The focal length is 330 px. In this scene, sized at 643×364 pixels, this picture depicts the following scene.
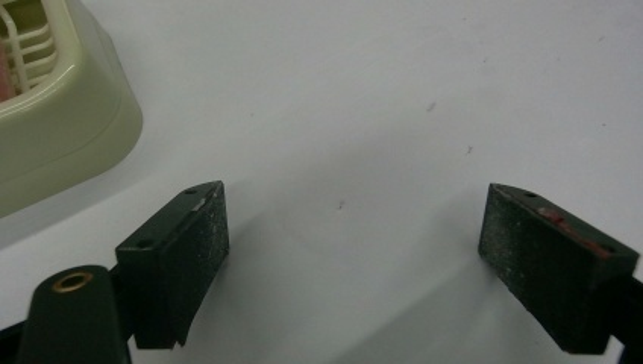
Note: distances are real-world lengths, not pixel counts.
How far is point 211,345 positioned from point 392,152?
3.28 inches

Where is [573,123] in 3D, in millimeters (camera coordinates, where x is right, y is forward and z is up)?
(95, 123, 22)

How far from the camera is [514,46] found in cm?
14.2

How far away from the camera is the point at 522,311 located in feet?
0.307

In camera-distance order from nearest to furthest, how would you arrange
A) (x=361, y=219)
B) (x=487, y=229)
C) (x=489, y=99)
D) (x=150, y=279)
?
(x=150, y=279) → (x=487, y=229) → (x=361, y=219) → (x=489, y=99)

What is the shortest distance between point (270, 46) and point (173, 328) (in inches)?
4.66

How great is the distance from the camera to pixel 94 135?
0.346 ft

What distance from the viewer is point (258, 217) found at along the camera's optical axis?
107mm

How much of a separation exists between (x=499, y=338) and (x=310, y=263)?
57mm

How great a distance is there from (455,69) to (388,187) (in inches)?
2.50

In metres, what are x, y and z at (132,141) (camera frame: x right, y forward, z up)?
(-0.069, 0.119, 0.015)

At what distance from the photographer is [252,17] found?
5.97 inches

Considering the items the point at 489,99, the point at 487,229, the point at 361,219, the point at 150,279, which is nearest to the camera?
the point at 150,279

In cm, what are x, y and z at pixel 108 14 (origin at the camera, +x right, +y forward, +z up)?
(-10.1, 15.4, 7.9)

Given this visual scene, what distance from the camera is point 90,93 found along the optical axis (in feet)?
0.327

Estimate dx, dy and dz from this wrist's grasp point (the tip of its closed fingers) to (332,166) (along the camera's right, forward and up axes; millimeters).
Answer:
(-6, 2, 13)

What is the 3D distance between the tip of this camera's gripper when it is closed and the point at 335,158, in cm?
1.7

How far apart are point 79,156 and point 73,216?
2.0cm

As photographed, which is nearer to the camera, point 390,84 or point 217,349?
point 217,349

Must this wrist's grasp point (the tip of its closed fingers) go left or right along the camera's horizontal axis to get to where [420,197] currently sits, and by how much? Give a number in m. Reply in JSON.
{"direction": "right", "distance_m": 0.024}

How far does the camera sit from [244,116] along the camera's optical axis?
12.6 centimetres

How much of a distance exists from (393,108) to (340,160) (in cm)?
3.1

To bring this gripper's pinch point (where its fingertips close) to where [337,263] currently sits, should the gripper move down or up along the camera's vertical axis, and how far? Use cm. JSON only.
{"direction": "down", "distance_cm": 1.7}

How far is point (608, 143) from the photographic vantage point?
0.391 feet

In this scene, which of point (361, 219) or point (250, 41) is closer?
point (361, 219)

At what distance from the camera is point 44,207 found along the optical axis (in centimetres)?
11.0

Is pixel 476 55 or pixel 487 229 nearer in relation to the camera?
pixel 487 229
